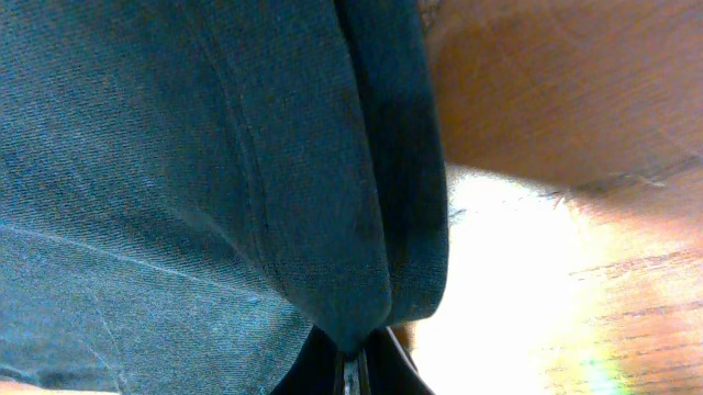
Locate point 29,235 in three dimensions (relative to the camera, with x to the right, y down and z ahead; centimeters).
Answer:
(-8.7, 1.1, 9.6)

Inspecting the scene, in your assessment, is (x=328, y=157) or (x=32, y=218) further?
(x=32, y=218)

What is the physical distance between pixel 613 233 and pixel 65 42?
0.106 m

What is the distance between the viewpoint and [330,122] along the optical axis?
0.204ft

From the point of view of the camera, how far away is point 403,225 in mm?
74

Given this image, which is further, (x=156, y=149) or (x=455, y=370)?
(x=455, y=370)

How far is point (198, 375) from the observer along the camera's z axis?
12.5 centimetres

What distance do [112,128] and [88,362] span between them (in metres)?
0.115

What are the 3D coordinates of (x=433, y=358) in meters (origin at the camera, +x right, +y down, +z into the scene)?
(0.025, 0.048, 0.104)

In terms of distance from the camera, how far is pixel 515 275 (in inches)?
3.12

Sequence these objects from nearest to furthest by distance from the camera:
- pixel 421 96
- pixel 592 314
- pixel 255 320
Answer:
pixel 421 96 < pixel 592 314 < pixel 255 320

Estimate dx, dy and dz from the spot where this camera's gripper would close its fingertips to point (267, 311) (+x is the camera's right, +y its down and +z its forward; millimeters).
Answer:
(-22, -3, 4)

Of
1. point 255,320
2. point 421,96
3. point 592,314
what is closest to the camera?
point 421,96

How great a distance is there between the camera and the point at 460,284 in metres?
0.084

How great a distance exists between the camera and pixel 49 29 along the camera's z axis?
0.060 m

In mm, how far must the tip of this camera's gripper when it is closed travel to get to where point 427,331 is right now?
22

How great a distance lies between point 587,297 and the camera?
7.9 centimetres

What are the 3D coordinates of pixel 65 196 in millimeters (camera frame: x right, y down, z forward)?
(-66, 0, 82)

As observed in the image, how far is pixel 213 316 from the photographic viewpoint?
10.6 centimetres

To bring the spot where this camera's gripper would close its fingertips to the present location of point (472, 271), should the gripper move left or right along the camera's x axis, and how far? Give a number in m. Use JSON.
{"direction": "right", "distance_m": 0.028}

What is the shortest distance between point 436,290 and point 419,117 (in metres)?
0.042

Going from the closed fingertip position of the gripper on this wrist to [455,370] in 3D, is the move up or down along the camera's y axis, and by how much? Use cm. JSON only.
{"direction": "down", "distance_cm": 1.8}

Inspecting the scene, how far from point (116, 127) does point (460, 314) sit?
89mm

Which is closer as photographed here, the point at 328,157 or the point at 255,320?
the point at 328,157

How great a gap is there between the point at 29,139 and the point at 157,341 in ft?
0.245

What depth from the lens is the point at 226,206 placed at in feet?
0.250

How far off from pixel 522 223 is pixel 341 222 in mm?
36
